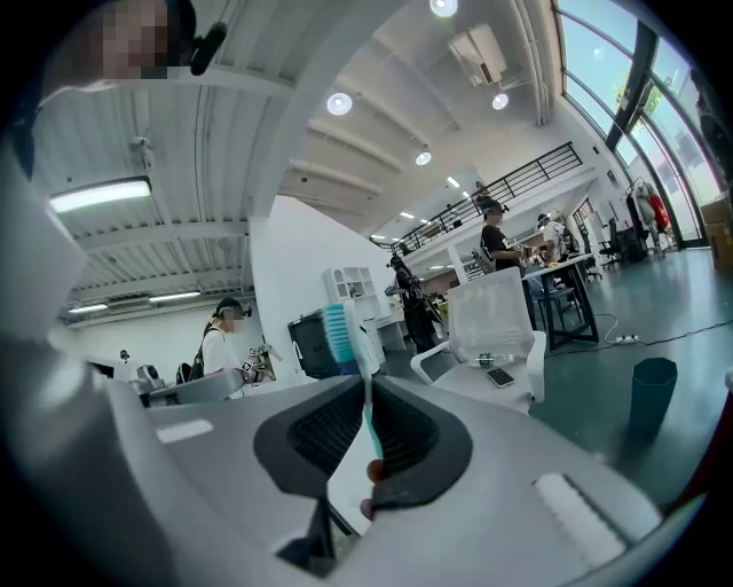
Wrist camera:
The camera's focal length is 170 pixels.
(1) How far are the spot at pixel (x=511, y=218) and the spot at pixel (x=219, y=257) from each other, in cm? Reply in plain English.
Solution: In the real scene, the spot at pixel (x=511, y=218) and the spot at pixel (x=219, y=257) are separated by 688 centimeters, point to point.
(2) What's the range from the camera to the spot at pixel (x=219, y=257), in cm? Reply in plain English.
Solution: In camera coordinates, the spot at pixel (x=219, y=257) has a depth of 255 centimeters.
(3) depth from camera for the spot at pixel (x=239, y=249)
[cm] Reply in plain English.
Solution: From the lens, the spot at pixel (x=239, y=249) is about 260 centimeters away.
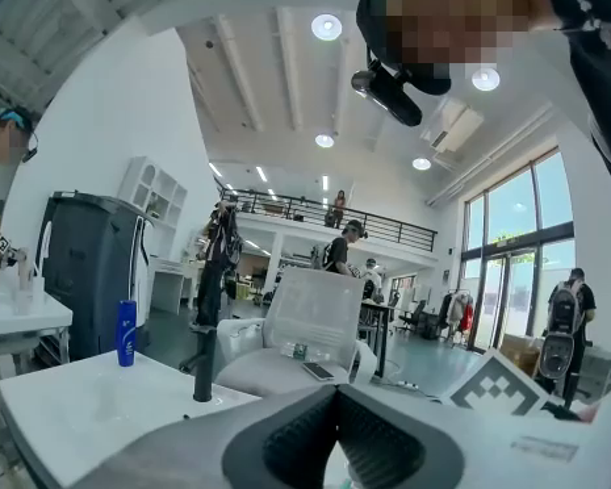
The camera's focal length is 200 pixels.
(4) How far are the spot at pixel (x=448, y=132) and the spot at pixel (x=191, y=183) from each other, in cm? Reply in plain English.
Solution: In the real scene, the spot at pixel (x=448, y=132) and the spot at pixel (x=191, y=183) are separated by 512 centimeters, point to point.
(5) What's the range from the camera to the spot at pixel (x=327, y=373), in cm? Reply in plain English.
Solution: In camera coordinates, the spot at pixel (x=327, y=373) has a depth of 64 centimeters.
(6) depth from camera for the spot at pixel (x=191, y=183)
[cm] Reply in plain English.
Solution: From the lens, the spot at pixel (x=191, y=183) is about 314 centimeters away.
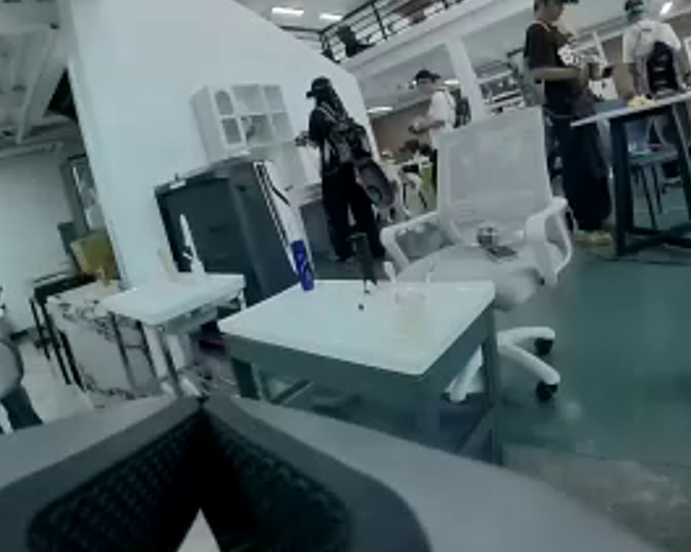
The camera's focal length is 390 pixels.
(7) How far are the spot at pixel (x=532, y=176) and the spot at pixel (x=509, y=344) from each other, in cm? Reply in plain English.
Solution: In the real scene, the spot at pixel (x=532, y=176) and the spot at pixel (x=509, y=344) are separated by 56 centimeters, point to point.
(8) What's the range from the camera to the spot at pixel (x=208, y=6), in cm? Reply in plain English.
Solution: In camera coordinates, the spot at pixel (x=208, y=6) has a depth of 321 centimeters.
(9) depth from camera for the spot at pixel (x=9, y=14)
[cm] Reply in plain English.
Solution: From the lens, the spot at pixel (x=9, y=14) is about 154 centimeters away.
